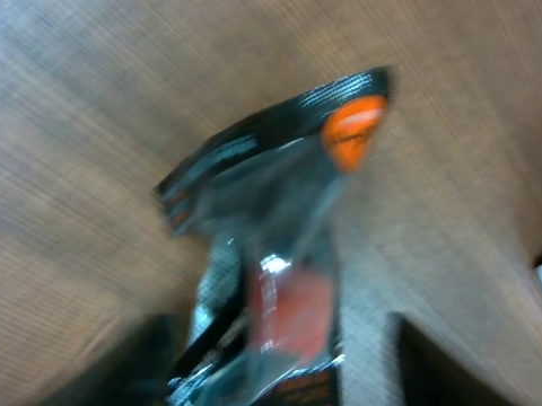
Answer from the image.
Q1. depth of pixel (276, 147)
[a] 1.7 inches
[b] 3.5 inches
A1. b

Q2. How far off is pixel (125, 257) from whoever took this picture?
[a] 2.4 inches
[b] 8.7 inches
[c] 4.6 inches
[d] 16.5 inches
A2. c

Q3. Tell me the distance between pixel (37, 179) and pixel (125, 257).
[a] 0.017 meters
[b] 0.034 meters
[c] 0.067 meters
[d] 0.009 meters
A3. b

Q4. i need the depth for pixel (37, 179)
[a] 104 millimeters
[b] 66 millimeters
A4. a

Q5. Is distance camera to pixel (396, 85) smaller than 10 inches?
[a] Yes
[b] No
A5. a

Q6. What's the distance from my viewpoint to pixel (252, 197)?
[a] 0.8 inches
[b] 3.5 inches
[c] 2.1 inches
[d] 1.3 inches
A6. b

